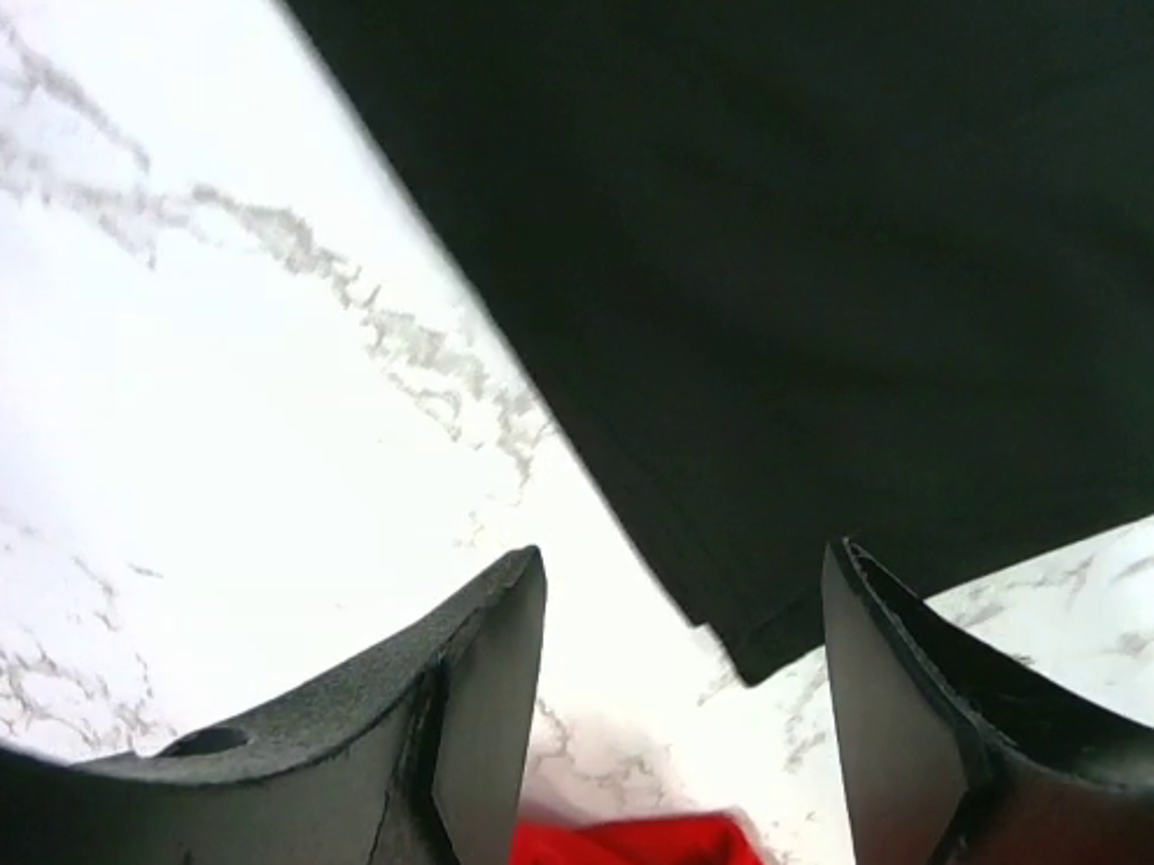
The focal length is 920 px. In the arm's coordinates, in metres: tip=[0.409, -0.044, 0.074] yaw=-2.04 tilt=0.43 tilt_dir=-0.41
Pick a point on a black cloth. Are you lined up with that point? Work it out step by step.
Black cloth: pixel (959, 227)
Spot straight below the gripper: (689, 416)
Gap right in the picture ≈ 0.055 m
Gap up in the picture ≈ 0.042 m
Picture right, in the arm's axes = (cos(yaw), sin(yaw)) = (cos(-2.04), sin(-2.04)) = (-0.452, -0.892)
Picture up, in the arm's axes = (-sin(yaw), cos(yaw)) = (0.892, -0.452)
Move = gap right * picture right + gap up * picture up = 0.055 * (-0.452, -0.892) + 0.042 * (0.892, -0.452) = (0.013, -0.068) m
Goal = tip + move = (0.409, -0.044) + (0.013, -0.068) = (0.422, -0.112) m
Distance to move = sqrt(0.013^2 + (-0.068)^2) = 0.069 m
Lined up (within 0.02 m)? 0.069 >= 0.02, so no
